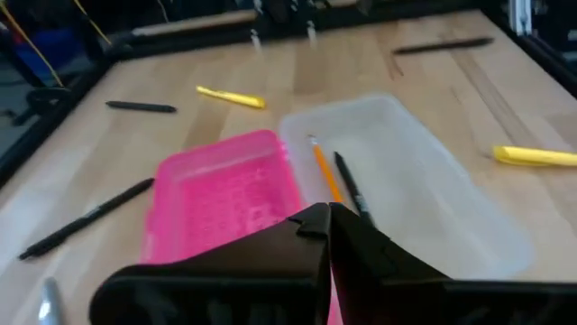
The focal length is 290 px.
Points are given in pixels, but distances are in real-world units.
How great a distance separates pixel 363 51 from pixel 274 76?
152 mm

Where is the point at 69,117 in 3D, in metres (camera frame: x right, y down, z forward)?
(-0.367, -0.079, 0.479)

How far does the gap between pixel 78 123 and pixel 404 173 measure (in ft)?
1.602

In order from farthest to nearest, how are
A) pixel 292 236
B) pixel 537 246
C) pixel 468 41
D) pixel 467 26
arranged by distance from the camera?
1. pixel 467 26
2. pixel 468 41
3. pixel 537 246
4. pixel 292 236

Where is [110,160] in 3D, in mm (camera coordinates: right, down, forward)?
(-239, -7, 384)

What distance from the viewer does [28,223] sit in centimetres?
32.7

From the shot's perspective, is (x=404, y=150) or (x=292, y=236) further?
(x=404, y=150)

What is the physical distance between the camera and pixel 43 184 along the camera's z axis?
1.211 ft

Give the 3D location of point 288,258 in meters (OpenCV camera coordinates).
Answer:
(0.000, 0.017, 0.054)

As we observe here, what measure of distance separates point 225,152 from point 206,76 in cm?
23.5

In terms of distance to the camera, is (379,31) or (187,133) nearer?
(187,133)

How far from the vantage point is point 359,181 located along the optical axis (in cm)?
29.2

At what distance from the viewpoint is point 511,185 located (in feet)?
0.868

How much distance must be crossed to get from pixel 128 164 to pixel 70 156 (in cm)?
10.5

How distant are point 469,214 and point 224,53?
48.8 centimetres

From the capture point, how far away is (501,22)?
46.2 cm

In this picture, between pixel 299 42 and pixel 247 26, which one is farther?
pixel 247 26

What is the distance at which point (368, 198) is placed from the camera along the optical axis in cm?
27.6

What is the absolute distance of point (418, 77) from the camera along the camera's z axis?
401 millimetres

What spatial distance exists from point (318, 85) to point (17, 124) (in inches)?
110.91

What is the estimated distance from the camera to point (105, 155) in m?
0.392

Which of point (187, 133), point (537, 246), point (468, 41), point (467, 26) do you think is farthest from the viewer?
point (467, 26)

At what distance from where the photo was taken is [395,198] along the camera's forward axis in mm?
272
